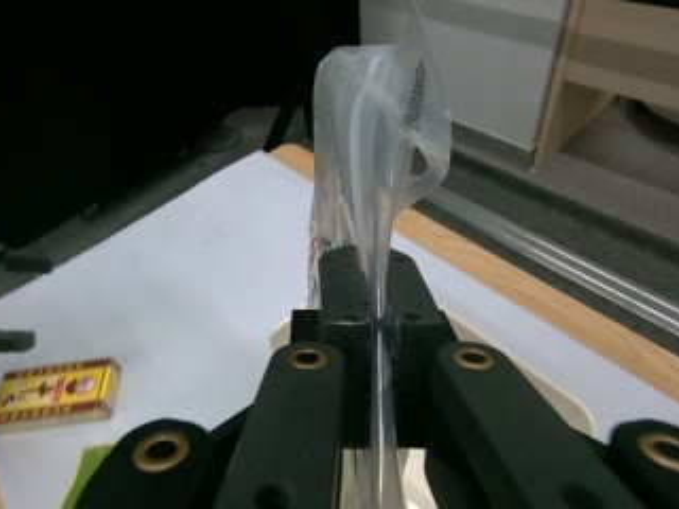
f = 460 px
Query: Give me the range from the camera to the spot at (627,353). [meters] Just the number.
Result: 0.47
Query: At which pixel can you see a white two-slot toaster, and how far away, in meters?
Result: not in frame
Query: Give an estimate of the distance between the can @ (119,308) and the spot at (262,132). [meters] Just the number.
Result: not in view
Query: Does the gap between the lens and the box @ (54,391) exceed 0.34m?
Result: yes
